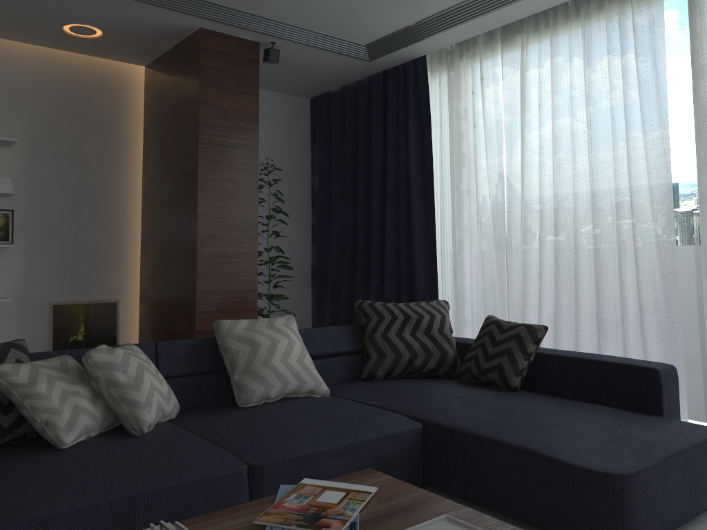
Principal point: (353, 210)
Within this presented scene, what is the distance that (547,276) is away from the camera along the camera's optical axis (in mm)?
3892

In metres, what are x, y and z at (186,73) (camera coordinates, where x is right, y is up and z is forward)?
(-1.16, 0.95, 4.24)

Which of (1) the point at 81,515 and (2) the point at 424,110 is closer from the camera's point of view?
(1) the point at 81,515

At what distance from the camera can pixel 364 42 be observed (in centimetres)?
440

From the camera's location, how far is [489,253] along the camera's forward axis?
4256mm

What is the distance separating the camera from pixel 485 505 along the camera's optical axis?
91.7 inches

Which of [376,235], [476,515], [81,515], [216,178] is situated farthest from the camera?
[376,235]

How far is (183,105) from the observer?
426 cm

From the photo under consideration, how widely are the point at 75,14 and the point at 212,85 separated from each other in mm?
939

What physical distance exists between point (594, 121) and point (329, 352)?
2.06 metres

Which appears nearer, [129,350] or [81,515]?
[81,515]

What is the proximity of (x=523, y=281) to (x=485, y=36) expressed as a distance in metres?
1.76

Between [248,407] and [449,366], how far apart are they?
1210mm

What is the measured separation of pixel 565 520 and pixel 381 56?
3489 mm

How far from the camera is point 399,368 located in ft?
11.1

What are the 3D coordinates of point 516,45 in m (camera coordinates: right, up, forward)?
(1.11, 1.13, 4.15)

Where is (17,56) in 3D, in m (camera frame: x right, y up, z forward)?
(-2.45, 1.13, 4.45)

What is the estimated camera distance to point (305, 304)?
225 inches

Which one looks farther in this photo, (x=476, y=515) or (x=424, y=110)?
(x=424, y=110)

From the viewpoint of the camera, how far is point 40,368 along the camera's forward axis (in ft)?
7.46

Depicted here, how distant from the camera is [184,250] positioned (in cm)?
413

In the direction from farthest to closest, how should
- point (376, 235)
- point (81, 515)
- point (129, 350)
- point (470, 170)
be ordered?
point (376, 235)
point (470, 170)
point (129, 350)
point (81, 515)

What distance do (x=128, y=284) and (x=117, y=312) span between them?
227 mm
